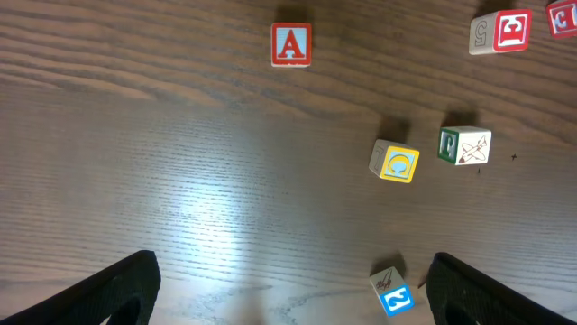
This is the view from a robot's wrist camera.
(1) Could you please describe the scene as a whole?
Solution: A brown wooden surface with visible grain fills the view, and small toy blocks with coloured faces are spread over it, mostly toward the right. Dark gripper fingers reach in from the lower left and lower right. A pale patch of reflected light lies across the middle and lower part of the surface.
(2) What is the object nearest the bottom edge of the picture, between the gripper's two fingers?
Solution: It is a small wooden block with a blue face bearing a white character.
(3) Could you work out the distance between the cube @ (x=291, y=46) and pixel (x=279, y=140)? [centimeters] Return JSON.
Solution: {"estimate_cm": 8.4}
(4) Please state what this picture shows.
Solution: The picture shows several small lettered toy blocks scattered on a dark wooden surface, with two black gripper fingers visible at the lower corners.
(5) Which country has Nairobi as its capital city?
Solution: Kenya
